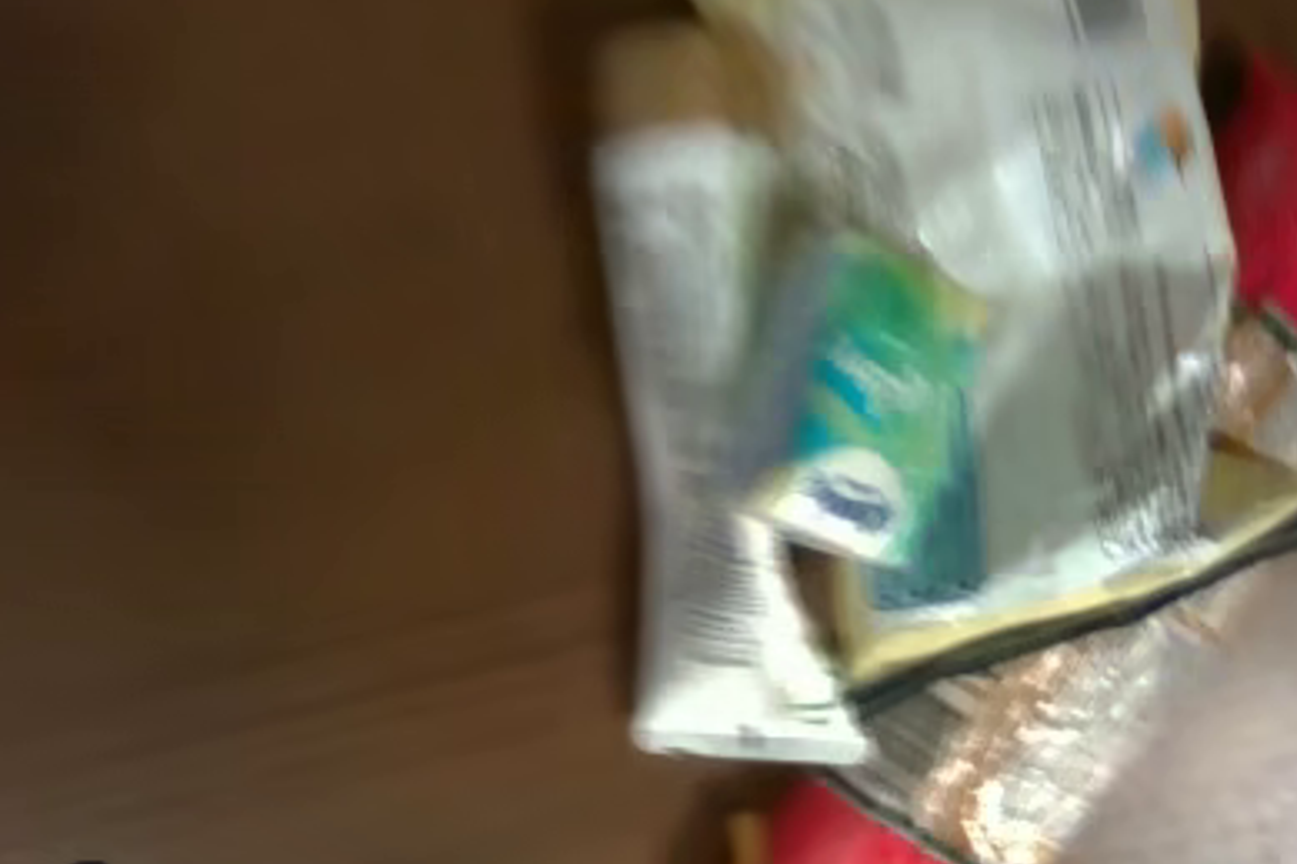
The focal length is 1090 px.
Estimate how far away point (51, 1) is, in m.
0.342
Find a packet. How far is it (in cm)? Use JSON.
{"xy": [738, 682], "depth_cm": 32.8}
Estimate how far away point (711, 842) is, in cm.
38.1
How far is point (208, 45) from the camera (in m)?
0.341
